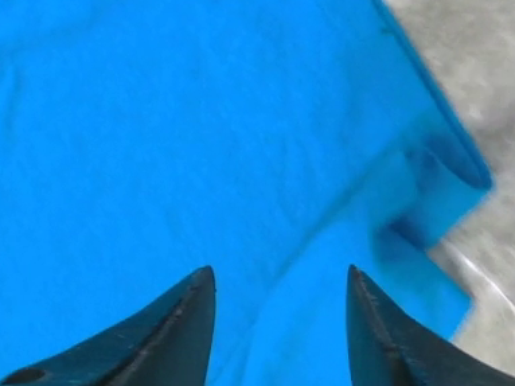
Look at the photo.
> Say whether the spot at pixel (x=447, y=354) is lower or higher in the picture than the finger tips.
lower
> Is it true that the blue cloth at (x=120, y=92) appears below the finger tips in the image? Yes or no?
no
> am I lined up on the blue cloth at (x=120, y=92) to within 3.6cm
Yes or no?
no
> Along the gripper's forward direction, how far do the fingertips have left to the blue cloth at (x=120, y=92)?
12.6cm
